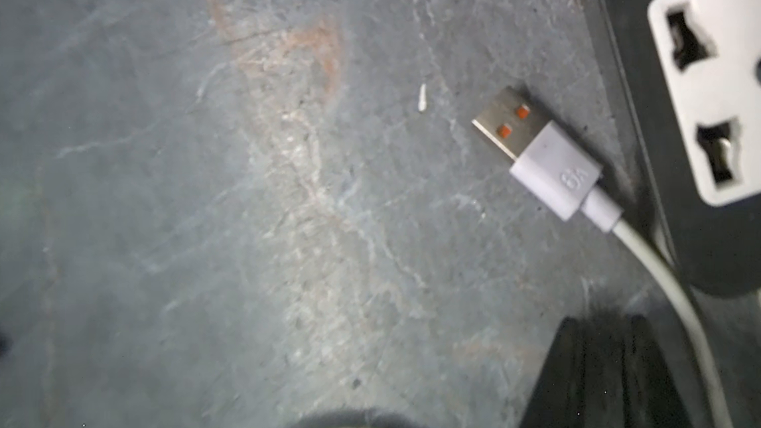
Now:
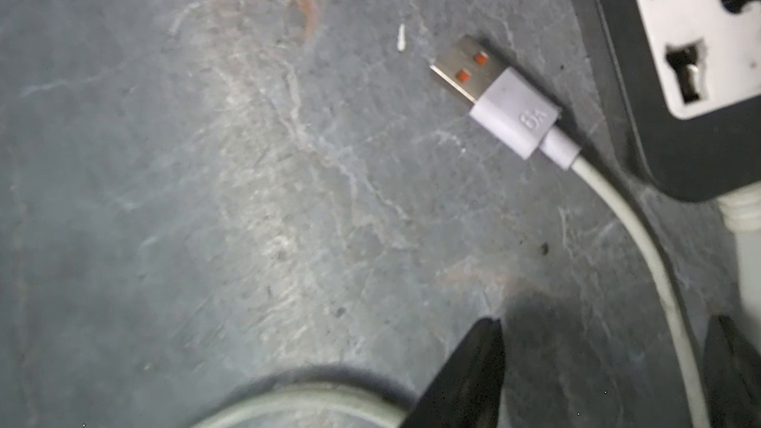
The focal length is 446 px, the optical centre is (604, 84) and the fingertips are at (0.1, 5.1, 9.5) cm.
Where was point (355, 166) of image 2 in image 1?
[374, 231]
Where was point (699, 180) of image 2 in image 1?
[733, 273]
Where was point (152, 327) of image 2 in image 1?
[171, 394]
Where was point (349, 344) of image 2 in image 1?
[365, 418]
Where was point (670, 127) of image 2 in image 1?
[701, 214]
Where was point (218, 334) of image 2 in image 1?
[235, 403]
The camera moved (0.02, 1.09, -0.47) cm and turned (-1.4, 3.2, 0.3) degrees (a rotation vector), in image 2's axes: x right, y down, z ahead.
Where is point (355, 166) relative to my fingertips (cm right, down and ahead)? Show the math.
In image 1: (374, 231)
Lens distortion: small
Corrected for the turn = (374, 231) rotated by (1.4, -3.2, -0.3) degrees = (344, 225)
Disparity in y = 225 − 166 = 59 px
Pixels from centre = 225 − 84 = 141 px
Depth = (focal length × move down − pixels from centre × move ahead) / disparity = (446 × 1.09 − 141 × (-0.47)) / 59 = (486.14 − (-66.27)) / 59 = 552.41 / 59 = 9.4 cm
Right of the camera = (x − centre x) × depth / focal length = (355 − 604) × 9.4 / 446 = -5.2 cm
Down from the camera = (y − centre y) × depth / focal length = (166 − 84) × 9.4 / 446 = 1.7 cm
From the fingertips = (right, down, depth) − fingertips = (-5.2, 1.7, 9.4) − (0.1, 5.1, 9.5) = (-5.3, -3.4, -0.1) cm
Between the fingers? no
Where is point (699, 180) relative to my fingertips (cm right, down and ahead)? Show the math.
In image 1: (733, 273)
Lens distortion: small
Corrected for the turn = (733, 273) rotated by (1.4, -3.2, -0.3) degrees = (706, 257)
Disparity in y = 257 − 180 = 77 px
Pixels from centre = 257 − 84 = 173 px
Depth = (focal length × move down − pixels from centre × move ahead) / disparity = (446 × 1.09 − 173 × (-0.47)) / 77 = (486.14 − (-81.31)) / 77 = 567.45 / 77 = 7.4 cm
Right of the camera = (x − centre x) × depth / focal length = (699 − 604) × 7.4 / 446 = 1.6 cm
Down from the camera = (y − centre y) × depth / focal length = (180 − 84) × 7.4 / 446 = 1.6 cm
From the fingertips = (right, down, depth) − fingertips = (1.6, 1.6, 7.4) − (0.1, 5.1, 9.5) = (1.5, -3.5, -2.1) cm
Between the fingers? no
